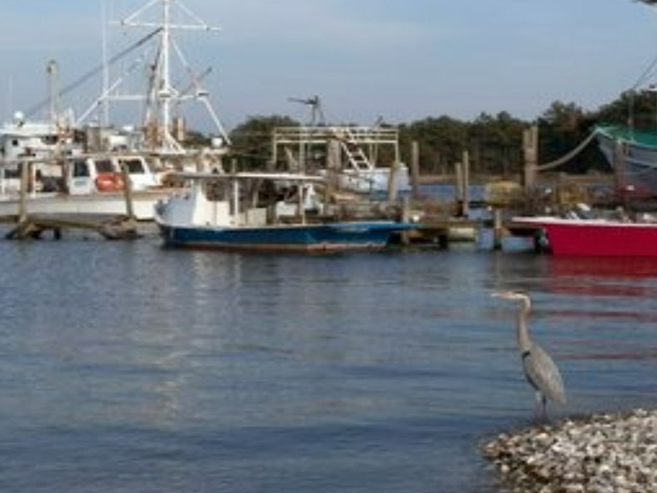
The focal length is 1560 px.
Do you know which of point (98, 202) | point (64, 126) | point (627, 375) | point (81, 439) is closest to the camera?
point (81, 439)

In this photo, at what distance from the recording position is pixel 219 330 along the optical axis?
27.5 m

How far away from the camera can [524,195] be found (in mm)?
54452

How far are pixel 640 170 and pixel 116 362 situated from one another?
122 feet

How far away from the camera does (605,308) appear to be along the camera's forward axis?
2888 cm

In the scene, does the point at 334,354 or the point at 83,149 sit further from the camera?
the point at 83,149

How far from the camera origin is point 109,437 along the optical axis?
54.3 ft

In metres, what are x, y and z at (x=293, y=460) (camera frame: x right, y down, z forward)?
(-0.32, 2.00, 14.87)

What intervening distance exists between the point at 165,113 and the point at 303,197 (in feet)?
70.3

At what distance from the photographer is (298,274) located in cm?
3990

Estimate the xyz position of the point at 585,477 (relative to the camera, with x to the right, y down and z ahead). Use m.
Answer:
(2.07, 1.87, 12.55)

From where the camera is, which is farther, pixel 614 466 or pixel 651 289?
pixel 651 289

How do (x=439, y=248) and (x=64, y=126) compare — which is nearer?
(x=439, y=248)

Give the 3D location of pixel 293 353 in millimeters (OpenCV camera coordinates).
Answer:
(-507, 1599, 23677)

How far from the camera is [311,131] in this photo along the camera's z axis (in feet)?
225

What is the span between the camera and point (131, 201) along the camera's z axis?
2309 inches

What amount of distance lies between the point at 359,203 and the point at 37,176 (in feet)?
62.0

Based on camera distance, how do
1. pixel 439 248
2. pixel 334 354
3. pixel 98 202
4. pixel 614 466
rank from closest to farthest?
pixel 614 466
pixel 334 354
pixel 439 248
pixel 98 202

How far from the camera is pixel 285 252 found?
1856 inches

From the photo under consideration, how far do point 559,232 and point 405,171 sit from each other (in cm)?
2763

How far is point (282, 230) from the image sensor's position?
155ft

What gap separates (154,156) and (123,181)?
367 centimetres

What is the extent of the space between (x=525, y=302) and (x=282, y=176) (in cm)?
3063
